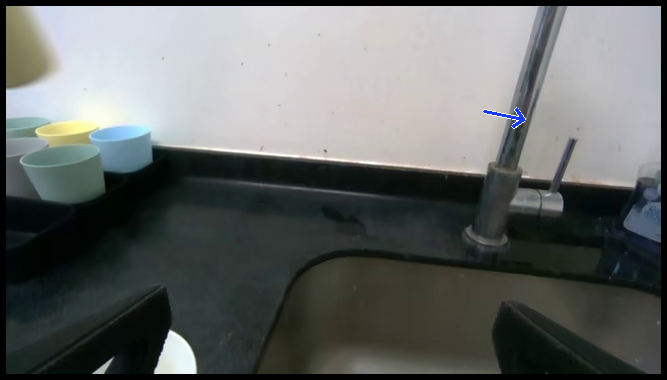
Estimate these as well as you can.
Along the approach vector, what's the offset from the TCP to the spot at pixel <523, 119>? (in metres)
0.274
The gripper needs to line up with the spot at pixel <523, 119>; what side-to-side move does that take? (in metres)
0.192 right
